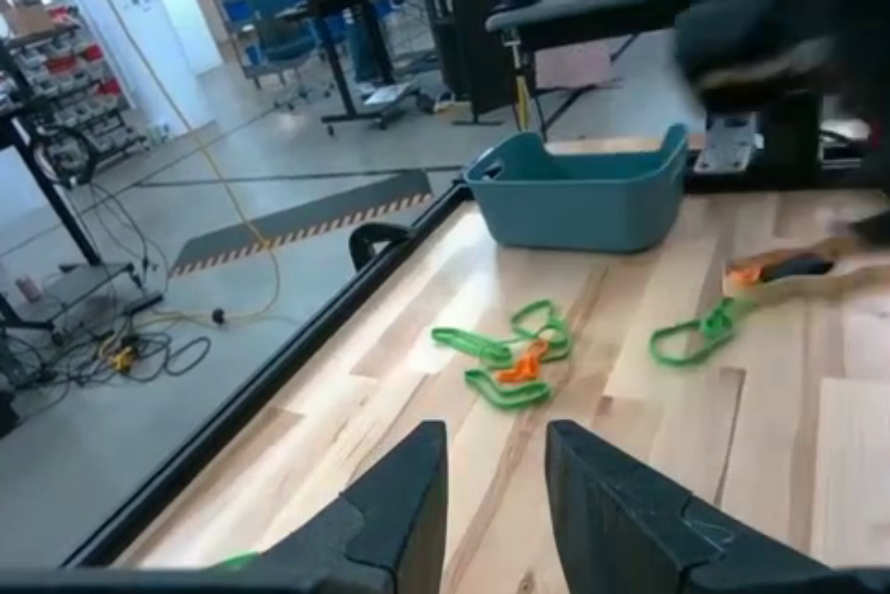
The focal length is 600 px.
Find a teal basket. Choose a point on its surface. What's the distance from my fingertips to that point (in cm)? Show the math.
Where the fingertips would meet: pixel (498, 444), depth ≈ 11.0 cm
Teal basket: pixel (596, 201), depth ≈ 53.3 cm
Forward = object depth - fingertip depth = 53.3 - 11.0 = 42.3 cm
Right of the fingertips ≈ 12.6 cm
Down from the fingertips ≈ -14.2 cm
Distance = √(forward² + right² + down²) = √(42.3² + 12.6² + (-14.2)²) = 46.4 cm
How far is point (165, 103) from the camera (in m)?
5.422
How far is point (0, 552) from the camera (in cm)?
175.3
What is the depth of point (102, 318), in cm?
294.3
